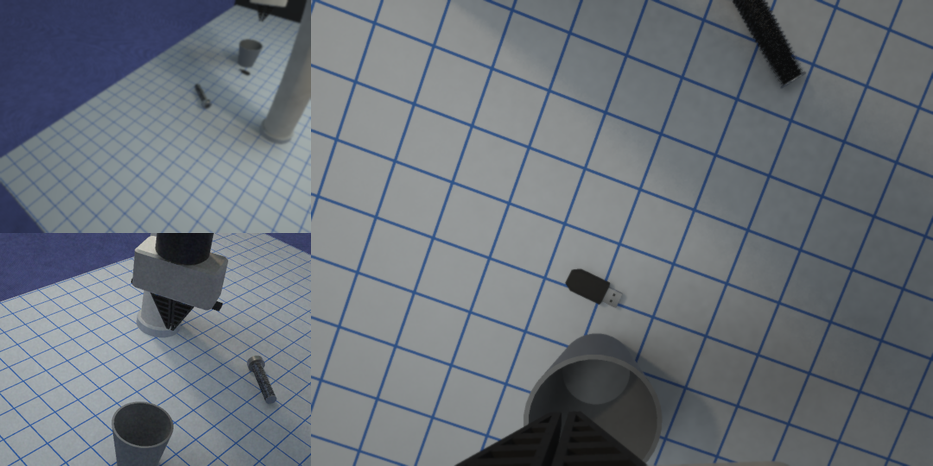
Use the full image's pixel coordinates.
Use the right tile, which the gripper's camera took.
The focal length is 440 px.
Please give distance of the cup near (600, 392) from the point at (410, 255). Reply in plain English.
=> distance from the cup near (600, 392) to the point at (410, 255) is roughly 0.180 m
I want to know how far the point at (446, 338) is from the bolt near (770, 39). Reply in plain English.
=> Between the point at (446, 338) and the bolt near (770, 39), the distance is 0.324 m.
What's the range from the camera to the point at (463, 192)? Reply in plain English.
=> Relative to the camera, the point at (463, 192) sits at a depth of 0.327 m.
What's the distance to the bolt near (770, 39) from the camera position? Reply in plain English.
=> The estimated depth of the bolt near (770, 39) from the camera is 0.305 m.
